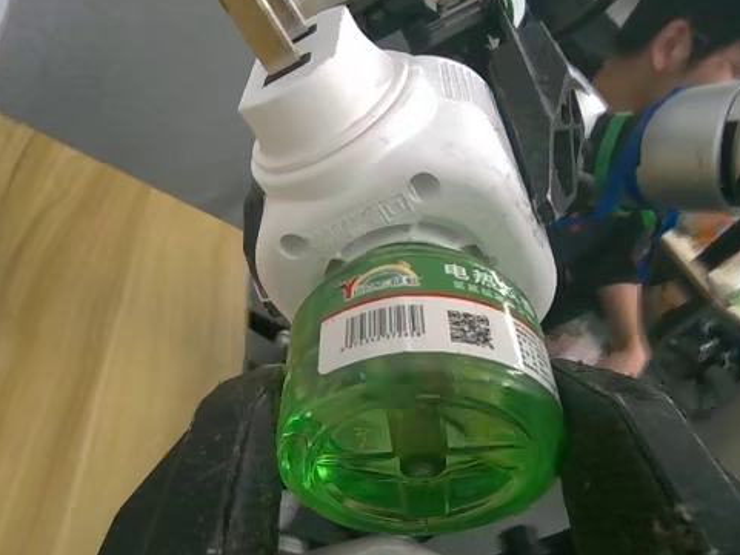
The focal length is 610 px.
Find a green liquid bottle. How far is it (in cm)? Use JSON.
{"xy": [422, 426], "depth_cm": 8.0}
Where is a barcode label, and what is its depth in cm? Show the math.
Pixel: (399, 320)
Endpoints: (345, 331), (423, 317)
Size in pixels = sqrt((423 - 345)^2 + (331 - 317)^2) = 79 px
Actual size ≈ 1.1 cm
Depth = focal length * actual size / size in pixels = 610 * 1.1 / 79 = 8.5 cm
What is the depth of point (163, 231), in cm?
50.0
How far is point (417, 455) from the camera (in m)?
0.085
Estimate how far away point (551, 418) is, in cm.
8.1
